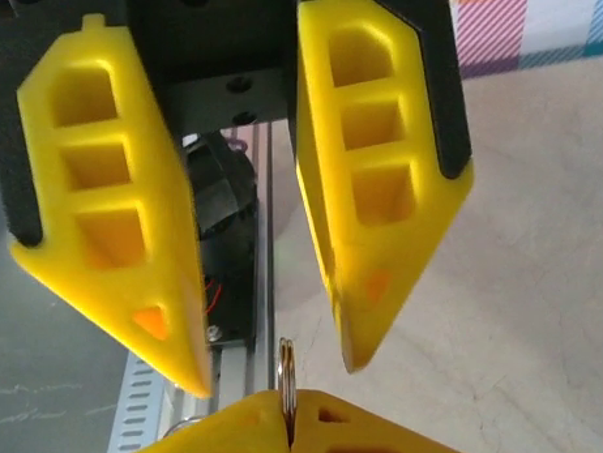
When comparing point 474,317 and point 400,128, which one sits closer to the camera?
point 400,128

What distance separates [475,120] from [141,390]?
0.47m

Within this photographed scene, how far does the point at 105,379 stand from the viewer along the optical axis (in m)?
0.44

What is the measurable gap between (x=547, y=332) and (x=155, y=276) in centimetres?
40.1

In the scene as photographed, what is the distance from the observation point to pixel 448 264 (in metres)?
0.47

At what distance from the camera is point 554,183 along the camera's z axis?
52.0 cm

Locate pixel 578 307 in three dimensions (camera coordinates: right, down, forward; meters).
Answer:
(0.224, 0.066, 0.421)

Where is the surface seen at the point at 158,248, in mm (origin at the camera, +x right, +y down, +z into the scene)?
(-23, 4, 82)

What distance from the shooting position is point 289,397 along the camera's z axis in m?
0.09

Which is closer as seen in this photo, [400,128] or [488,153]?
[400,128]

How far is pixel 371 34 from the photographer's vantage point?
0.09 meters

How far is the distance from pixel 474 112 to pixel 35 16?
0.60m

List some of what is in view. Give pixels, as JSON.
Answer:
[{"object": "keyring", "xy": [286, 364]}]

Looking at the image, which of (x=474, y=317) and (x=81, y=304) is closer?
(x=81, y=304)

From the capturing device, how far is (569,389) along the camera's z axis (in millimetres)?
376

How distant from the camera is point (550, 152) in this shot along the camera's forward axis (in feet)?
1.81

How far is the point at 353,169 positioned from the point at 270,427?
0.138ft

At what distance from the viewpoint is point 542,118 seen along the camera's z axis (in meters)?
0.59
